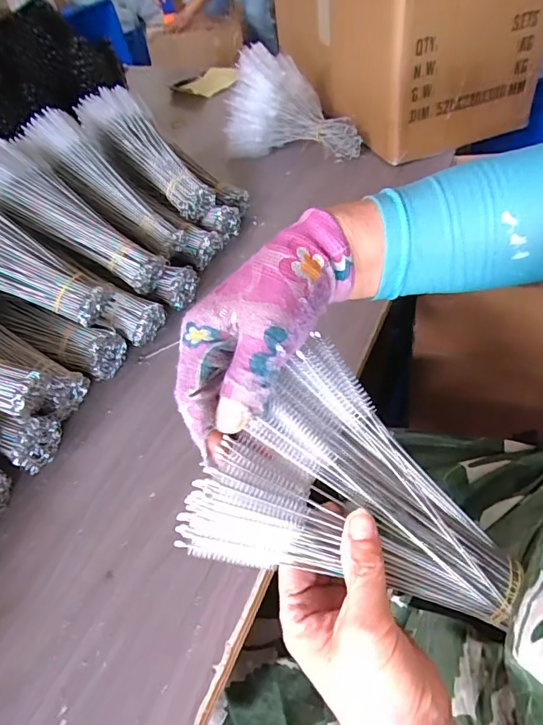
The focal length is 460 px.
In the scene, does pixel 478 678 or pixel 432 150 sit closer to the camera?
pixel 478 678

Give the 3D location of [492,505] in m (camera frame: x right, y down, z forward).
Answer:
(0.193, 0.124, 0.400)

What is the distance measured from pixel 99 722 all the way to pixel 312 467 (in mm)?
207

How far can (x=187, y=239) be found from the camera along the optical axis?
1.831 feet

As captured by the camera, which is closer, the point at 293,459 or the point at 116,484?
the point at 293,459

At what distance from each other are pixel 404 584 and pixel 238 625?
4.69 inches

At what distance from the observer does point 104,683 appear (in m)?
0.295

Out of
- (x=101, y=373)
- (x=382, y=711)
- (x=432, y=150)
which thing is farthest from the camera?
(x=432, y=150)

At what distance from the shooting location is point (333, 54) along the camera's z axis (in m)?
0.794

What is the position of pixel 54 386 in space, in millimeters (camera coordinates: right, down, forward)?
(-197, 22, 416)

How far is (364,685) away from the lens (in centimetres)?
21.9

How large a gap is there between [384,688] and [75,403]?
356 mm

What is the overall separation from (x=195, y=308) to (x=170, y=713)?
247 millimetres

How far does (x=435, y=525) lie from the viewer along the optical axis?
27.6 centimetres

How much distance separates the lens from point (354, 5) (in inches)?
26.90

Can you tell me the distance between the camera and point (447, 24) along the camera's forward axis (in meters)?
0.626

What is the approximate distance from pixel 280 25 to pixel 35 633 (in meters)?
1.319

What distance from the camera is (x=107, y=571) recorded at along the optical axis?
0.343m

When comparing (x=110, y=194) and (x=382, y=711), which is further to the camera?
(x=110, y=194)

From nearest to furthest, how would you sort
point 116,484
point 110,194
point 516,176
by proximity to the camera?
point 516,176
point 116,484
point 110,194

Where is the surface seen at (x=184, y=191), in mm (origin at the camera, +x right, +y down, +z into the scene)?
(-110, -217, 583)

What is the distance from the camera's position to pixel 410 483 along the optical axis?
0.280 metres

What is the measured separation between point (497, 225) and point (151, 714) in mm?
361
